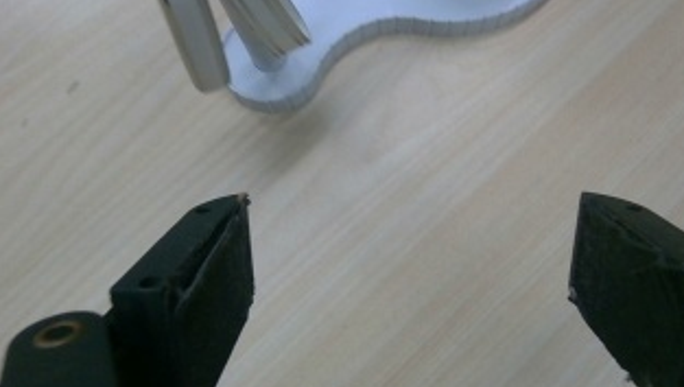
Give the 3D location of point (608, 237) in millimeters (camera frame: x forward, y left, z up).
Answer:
(82, -48, -8)

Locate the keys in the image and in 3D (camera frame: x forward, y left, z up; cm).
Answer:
(189, 22), at (16.7, 5.2, 5.9)

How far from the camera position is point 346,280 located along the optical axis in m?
0.25

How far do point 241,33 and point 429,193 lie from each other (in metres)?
0.12

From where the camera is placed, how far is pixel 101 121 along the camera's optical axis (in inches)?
11.17

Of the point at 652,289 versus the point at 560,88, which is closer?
the point at 652,289

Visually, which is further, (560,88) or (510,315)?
(560,88)

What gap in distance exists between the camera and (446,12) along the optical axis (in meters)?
0.27

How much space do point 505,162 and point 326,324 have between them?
130mm

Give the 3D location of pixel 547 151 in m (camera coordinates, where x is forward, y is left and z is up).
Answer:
(0.256, -0.115, 0.023)

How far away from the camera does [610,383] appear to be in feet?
0.75

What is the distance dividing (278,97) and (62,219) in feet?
0.45

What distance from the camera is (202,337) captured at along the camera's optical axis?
0.251ft

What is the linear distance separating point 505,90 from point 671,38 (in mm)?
106

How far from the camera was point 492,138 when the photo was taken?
260 millimetres

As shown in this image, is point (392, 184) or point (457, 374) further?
point (392, 184)

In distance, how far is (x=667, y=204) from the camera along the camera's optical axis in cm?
24.4

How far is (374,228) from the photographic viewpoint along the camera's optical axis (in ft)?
0.84
